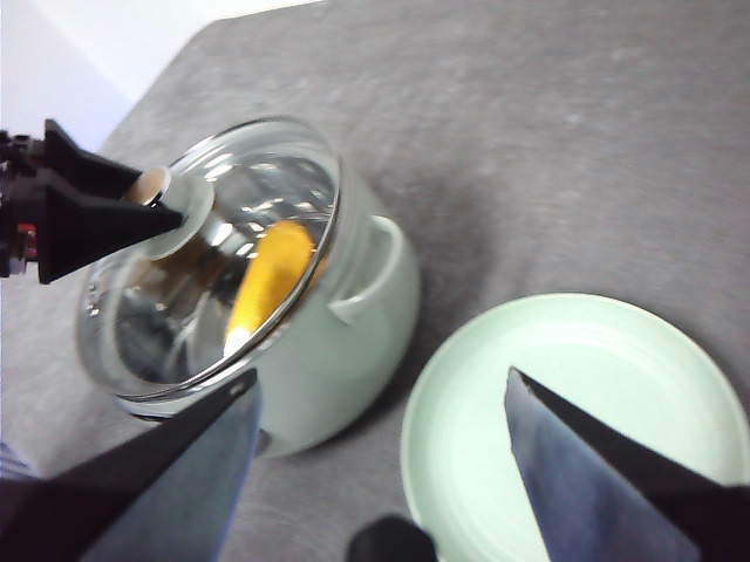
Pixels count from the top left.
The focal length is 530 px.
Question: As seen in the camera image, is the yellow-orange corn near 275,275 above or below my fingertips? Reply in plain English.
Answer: The yellow-orange corn near 275,275 appears above the fingertips in the camera image.

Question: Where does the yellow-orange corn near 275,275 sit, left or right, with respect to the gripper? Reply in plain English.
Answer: left

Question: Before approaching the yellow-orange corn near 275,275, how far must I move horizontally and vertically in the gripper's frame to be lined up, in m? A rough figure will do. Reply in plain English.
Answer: It's 0.09 m left and 0.08 m down.

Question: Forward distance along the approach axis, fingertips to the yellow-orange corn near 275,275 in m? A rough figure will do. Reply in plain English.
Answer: Approximately 0.29 m.

